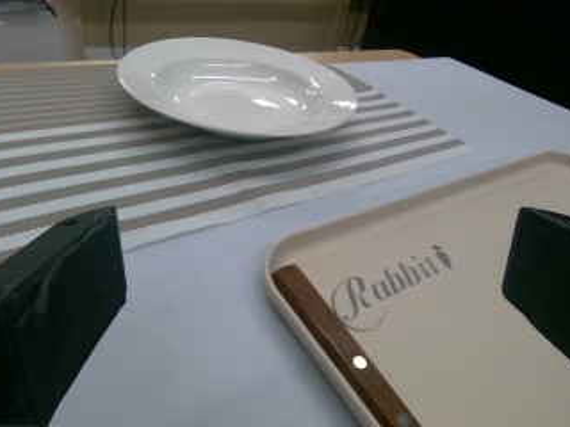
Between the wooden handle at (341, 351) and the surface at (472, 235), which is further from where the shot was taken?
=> The surface at (472, 235).
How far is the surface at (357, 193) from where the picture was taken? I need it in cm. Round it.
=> Roughly 30cm.
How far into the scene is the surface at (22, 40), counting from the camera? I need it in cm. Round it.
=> It's roughly 212cm from the lens.
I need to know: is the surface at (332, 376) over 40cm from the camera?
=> no
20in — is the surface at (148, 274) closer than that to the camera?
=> yes
